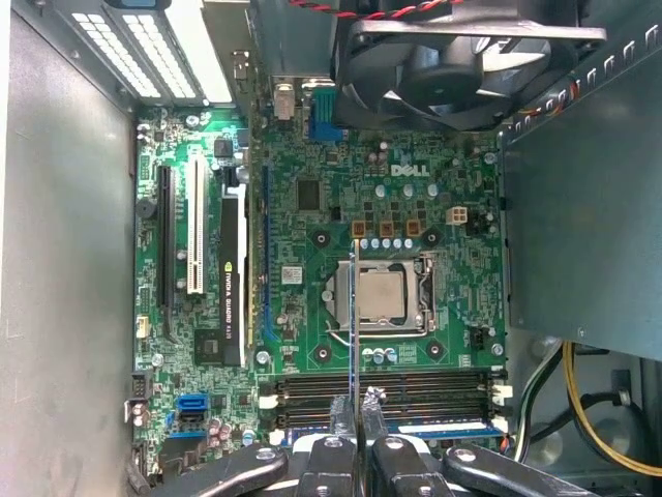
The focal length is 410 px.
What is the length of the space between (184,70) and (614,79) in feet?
0.722

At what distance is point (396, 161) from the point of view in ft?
0.931

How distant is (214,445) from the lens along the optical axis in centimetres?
25.1

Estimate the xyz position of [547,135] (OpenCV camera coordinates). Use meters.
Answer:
(0.131, -0.072, 0.245)

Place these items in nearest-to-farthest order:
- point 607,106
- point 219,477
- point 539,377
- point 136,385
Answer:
point 219,477
point 607,106
point 136,385
point 539,377

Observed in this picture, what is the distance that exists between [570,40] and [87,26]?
20.3 centimetres

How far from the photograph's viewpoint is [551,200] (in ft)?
0.796

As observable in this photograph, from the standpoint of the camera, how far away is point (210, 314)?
26.7cm

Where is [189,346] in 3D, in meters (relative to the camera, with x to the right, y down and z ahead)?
(-0.090, 0.060, 0.264)

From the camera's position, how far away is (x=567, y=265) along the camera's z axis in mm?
229

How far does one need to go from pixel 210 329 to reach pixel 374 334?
107 mm

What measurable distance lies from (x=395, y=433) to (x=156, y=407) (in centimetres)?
15.1

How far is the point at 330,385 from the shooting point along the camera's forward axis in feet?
0.872

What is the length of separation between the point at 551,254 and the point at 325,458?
0.672 feet

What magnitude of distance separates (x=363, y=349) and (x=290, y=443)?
7.4 cm

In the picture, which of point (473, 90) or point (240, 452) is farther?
point (473, 90)

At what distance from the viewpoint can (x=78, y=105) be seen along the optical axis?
0.682 feet

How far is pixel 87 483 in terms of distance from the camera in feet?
0.680

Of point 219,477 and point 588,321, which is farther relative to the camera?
point 588,321

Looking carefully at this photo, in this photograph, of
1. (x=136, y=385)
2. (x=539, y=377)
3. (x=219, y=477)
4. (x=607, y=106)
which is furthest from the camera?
(x=539, y=377)

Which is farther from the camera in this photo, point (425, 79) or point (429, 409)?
point (429, 409)

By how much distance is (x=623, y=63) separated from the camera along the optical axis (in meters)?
0.186

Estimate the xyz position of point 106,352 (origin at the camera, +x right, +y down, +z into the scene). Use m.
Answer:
(-0.127, 0.056, 0.231)
